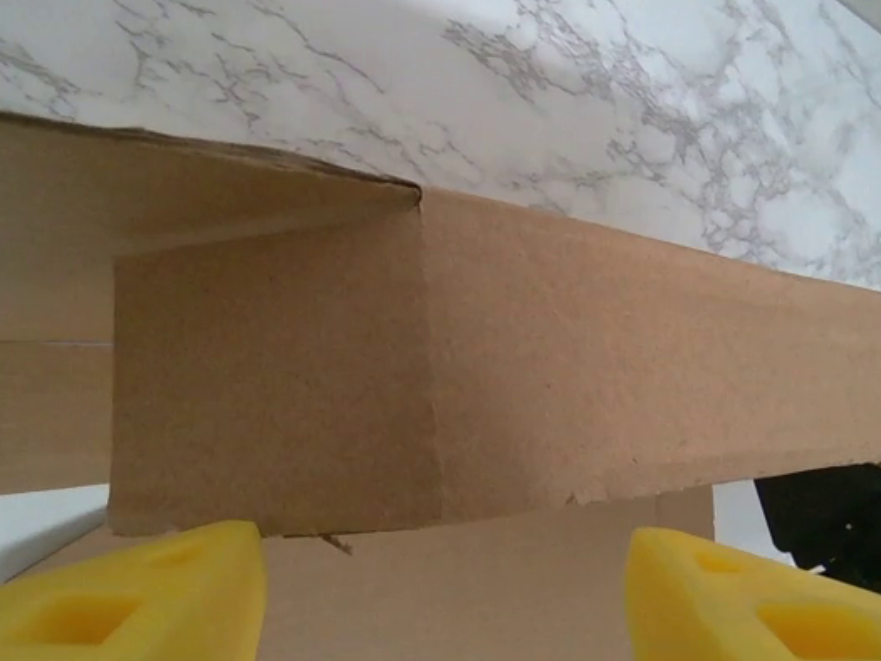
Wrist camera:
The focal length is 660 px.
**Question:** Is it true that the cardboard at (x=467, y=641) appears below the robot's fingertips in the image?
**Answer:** yes

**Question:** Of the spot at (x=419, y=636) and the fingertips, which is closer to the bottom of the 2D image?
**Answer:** the spot at (x=419, y=636)

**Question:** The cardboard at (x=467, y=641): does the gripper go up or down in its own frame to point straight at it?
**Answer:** down

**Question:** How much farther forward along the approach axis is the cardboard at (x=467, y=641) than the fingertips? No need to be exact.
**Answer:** 12 centimeters

